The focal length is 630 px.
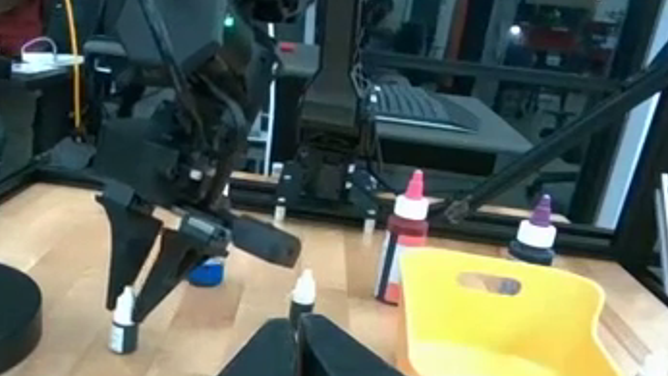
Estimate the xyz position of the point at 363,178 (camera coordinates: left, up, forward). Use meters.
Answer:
(-0.032, 0.010, 0.767)

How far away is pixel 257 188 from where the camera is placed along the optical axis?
790 millimetres

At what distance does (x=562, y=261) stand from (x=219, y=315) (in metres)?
0.430

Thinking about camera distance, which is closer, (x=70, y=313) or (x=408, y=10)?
(x=70, y=313)

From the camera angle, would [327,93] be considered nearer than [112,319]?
No

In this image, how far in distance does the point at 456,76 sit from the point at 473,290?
103.69 inches

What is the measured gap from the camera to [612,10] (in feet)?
9.679

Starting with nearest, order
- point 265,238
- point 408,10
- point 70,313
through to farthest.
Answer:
point 265,238
point 70,313
point 408,10

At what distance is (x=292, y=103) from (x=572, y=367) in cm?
64.4

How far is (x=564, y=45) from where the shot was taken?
2.995m

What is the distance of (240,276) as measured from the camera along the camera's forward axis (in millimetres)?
572

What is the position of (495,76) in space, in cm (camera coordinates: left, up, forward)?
(-70.8, 49.8, 299.8)

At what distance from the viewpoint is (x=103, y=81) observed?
1018 mm

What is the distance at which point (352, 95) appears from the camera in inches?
26.84

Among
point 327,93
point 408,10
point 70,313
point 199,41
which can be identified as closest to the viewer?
point 199,41

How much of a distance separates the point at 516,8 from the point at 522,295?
8.861 feet

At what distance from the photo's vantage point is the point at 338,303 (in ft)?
1.824

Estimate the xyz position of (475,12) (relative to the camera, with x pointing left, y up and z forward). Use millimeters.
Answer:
(-610, 773, 2951)

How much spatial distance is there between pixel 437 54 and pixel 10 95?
6.312 feet

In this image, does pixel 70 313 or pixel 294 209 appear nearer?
pixel 70 313

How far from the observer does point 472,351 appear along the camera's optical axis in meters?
0.483

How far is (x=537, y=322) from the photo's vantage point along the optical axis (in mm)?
478

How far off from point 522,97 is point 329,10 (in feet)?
8.280
